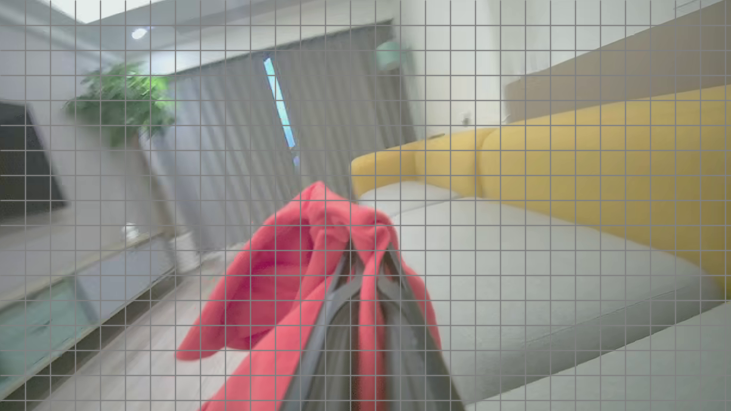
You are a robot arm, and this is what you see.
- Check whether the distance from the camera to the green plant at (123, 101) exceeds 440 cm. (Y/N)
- N
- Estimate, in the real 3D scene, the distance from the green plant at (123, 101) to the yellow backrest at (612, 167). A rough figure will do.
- 322 cm
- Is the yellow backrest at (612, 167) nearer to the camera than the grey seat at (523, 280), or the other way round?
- The grey seat
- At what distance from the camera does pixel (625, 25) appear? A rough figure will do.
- 116 cm
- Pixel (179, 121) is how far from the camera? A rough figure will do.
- 327 cm
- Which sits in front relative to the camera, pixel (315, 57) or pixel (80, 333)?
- Pixel (80, 333)
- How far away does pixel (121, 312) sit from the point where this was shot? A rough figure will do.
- 212 cm
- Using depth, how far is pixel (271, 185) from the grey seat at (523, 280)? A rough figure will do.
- 322 cm
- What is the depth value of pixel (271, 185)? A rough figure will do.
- 349 cm
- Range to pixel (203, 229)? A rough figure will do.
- 346 cm
